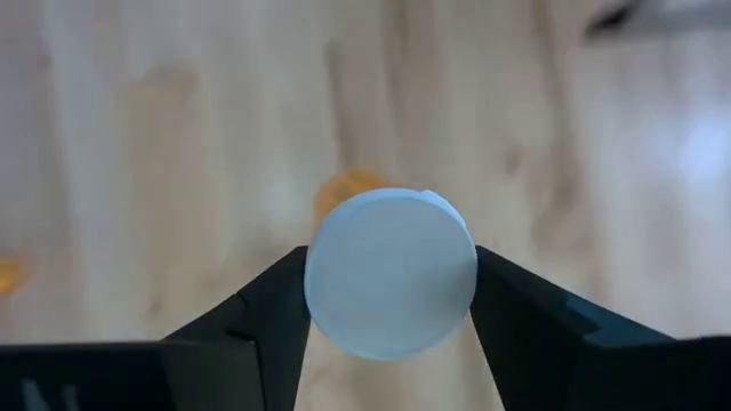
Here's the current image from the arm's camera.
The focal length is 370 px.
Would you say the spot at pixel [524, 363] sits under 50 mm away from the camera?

No

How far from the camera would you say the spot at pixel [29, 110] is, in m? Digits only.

0.238

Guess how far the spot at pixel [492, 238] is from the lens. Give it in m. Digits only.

0.270

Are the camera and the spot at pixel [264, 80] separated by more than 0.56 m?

No

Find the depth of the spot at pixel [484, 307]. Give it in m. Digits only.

0.091

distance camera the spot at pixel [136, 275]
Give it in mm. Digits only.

243

